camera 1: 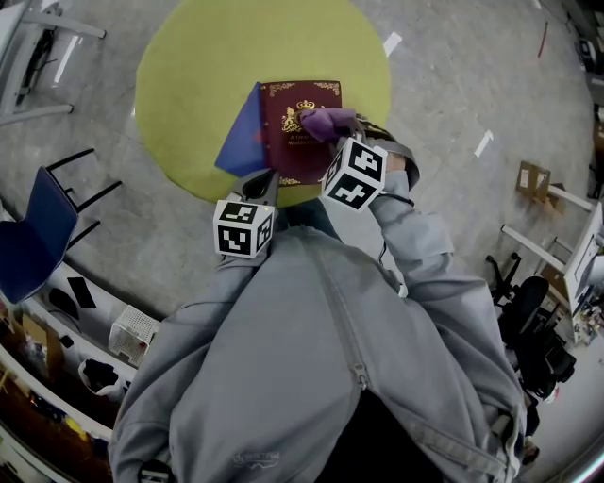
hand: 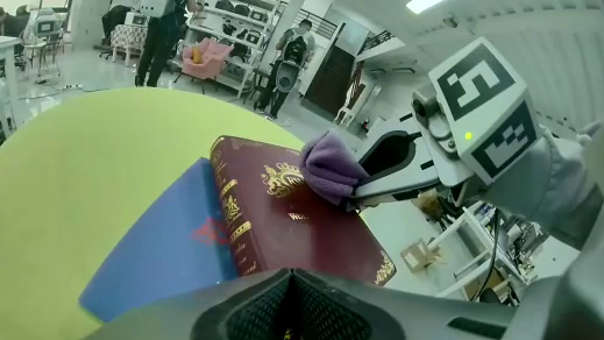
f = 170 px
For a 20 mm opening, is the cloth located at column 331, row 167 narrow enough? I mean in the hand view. no
